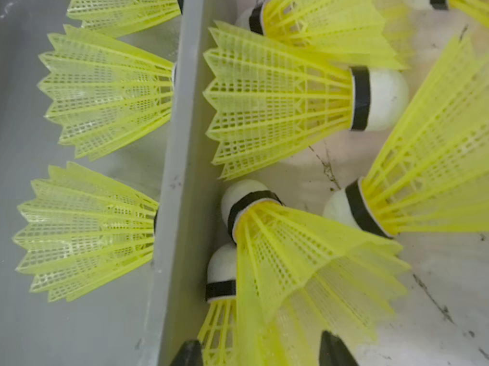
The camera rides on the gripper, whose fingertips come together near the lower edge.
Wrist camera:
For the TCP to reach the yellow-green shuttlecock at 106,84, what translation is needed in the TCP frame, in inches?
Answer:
2.8 inches to the left, 2.2 inches up and 3.5 inches forward
